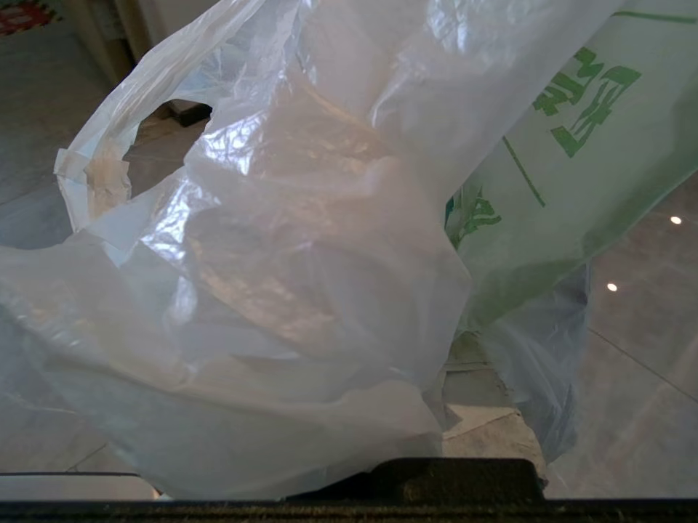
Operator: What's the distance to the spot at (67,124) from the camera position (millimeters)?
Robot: approximately 1441 mm
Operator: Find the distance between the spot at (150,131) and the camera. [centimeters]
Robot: approximately 137.6 cm
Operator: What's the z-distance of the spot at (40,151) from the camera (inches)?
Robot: approximately 52.8 in
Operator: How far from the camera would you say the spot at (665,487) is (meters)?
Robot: approximately 0.692 m
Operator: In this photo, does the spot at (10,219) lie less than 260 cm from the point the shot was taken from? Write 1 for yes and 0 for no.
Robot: 1
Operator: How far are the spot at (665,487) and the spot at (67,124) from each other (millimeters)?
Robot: approximately 1713 mm
